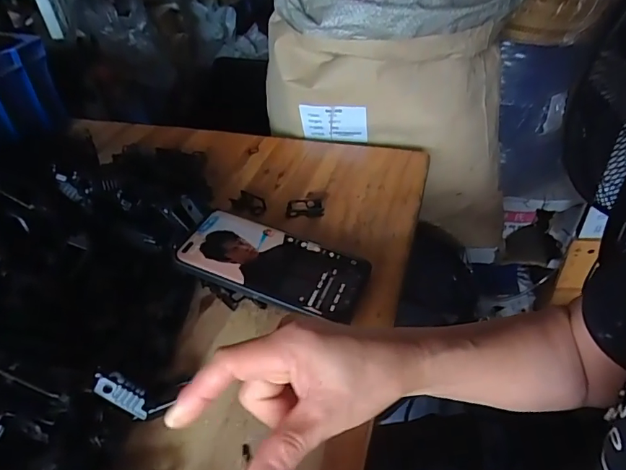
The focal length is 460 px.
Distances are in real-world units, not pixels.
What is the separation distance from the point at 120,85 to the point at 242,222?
3.051 ft

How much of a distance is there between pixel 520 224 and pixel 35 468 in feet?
3.06

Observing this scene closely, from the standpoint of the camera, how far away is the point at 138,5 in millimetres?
1200

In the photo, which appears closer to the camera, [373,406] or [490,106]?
[373,406]

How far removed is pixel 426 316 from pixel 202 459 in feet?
1.32

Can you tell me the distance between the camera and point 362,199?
0.52 metres

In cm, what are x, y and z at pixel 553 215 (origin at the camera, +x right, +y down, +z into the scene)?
(51.7, -4.1, 95.1)

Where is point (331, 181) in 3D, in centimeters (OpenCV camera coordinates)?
(2.3, -6.3, 54.7)

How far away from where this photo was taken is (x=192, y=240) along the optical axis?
417mm

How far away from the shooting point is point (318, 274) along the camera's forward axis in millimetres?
406

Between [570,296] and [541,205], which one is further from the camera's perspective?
[570,296]

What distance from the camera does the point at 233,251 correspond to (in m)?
0.41

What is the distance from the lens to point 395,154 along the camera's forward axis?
59.2 centimetres

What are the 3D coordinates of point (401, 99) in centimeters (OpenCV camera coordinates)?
(11.6, -17.6, 58.9)

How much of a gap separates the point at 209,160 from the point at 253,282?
0.782 feet

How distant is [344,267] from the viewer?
1.360 ft

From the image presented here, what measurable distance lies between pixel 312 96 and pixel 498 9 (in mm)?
251

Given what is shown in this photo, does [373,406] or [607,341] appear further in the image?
[607,341]

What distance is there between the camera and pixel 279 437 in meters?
0.23

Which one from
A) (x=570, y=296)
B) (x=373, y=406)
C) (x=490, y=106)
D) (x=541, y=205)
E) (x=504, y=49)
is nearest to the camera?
(x=373, y=406)

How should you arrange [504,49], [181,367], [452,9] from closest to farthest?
[181,367] → [452,9] → [504,49]

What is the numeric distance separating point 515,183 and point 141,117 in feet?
3.26

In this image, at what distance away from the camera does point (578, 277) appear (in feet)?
3.47
